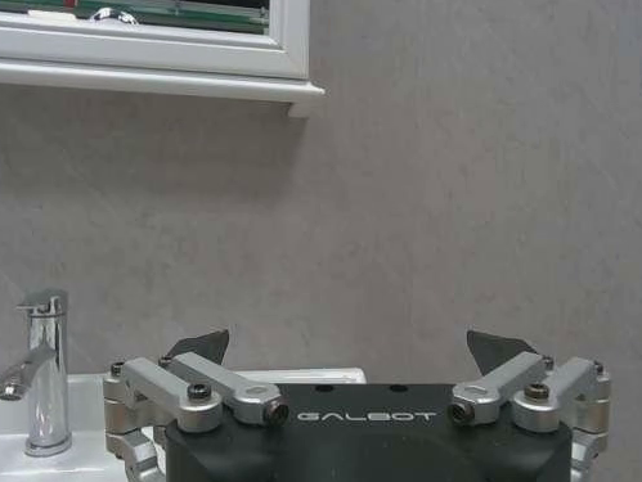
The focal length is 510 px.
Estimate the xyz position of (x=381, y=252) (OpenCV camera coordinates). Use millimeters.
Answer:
(89, 17, 737)

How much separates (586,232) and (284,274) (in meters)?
0.488

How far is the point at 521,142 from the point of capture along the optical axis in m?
0.770

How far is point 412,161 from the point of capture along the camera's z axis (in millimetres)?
740

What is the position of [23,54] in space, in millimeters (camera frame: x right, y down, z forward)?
(-326, -205, 539)

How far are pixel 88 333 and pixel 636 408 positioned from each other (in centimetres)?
85.8

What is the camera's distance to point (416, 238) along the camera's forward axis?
2.448ft

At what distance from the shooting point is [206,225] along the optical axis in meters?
0.689

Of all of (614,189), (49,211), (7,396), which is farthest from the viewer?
(614,189)

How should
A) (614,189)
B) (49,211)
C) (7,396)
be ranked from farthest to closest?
(614,189) > (49,211) > (7,396)

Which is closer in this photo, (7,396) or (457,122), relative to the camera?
(7,396)

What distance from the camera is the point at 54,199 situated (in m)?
0.652

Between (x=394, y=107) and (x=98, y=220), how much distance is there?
17.44 inches

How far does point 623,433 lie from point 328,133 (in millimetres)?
687

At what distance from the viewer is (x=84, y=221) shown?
0.660 meters

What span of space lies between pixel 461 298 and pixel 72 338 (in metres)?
0.552

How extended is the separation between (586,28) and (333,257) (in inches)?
21.62

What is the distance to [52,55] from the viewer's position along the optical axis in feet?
1.784

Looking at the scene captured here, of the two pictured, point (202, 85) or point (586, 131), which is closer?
point (202, 85)

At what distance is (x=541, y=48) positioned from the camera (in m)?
0.769

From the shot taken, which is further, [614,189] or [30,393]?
[614,189]

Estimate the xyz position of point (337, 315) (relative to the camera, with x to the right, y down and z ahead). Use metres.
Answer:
(0.024, 0.108, 0.729)

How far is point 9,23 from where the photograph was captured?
1.753ft
